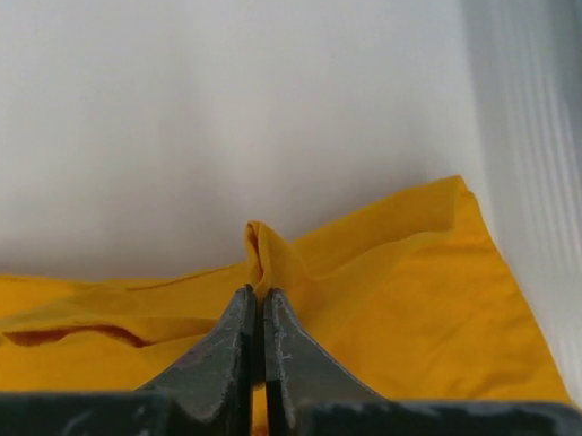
What is the depth value of pixel (543, 119)?
(A) 45.6 cm (B) 28.3 cm
Answer: B
Would pixel (498, 70) be more than 60 cm from the camera in this shot?
(A) Yes (B) No
Answer: B
How far does pixel (199, 79) sit from pixel (498, 70)?
(A) 55.2 cm (B) 98.4 cm (C) 31.0 cm (D) 17.4 cm
Answer: D
what is distance between pixel (459, 338) and pixel (470, 165)
(A) 9.7 cm (B) 30.1 cm (C) 17.1 cm (D) 5.5 cm
Answer: A
Please report the distance between the lens and pixel (269, 26).
(A) 19.1 cm (B) 29.1 cm
Answer: B
does the camera sit more than 13 cm from pixel (199, 79)
(A) Yes (B) No
Answer: A
What distance separates pixel (459, 338) from the camera?
(A) 27.1 cm (B) 50.2 cm (C) 14.6 cm (D) 7.9 cm
Answer: A
What's the depth to pixel (249, 48)?
(A) 29.0 cm (B) 12.1 cm (C) 18.7 cm
Answer: A
